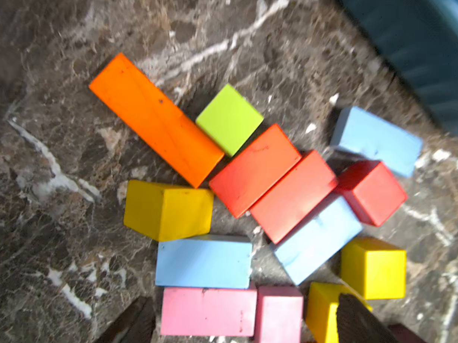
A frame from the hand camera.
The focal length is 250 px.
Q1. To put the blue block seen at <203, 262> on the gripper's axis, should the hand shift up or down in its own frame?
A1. Down

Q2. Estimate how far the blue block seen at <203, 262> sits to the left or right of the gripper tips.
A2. Left 24 millimeters

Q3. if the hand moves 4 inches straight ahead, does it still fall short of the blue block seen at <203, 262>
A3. No

